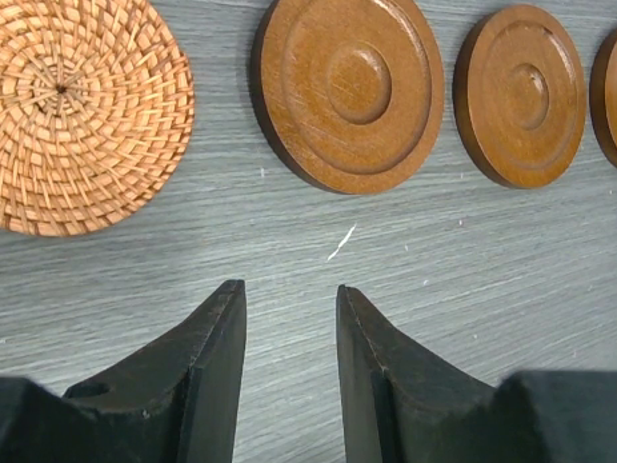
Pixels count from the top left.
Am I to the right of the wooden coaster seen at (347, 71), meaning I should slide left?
no
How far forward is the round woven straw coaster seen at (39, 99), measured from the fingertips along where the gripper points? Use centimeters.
7.8 cm
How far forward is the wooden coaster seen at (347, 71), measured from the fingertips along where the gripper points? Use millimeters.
140 mm
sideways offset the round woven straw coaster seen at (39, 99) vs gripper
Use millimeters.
left 93 mm
